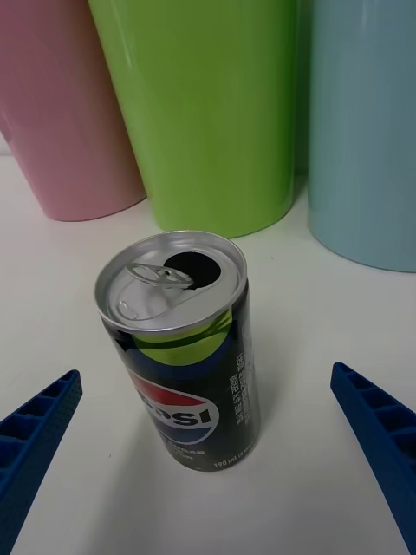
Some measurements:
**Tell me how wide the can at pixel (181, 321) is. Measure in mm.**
45mm.

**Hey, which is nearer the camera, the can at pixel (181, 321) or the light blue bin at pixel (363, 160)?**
The can.

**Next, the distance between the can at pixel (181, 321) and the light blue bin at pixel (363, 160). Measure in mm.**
179mm.

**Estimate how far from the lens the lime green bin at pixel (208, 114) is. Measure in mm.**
239mm.

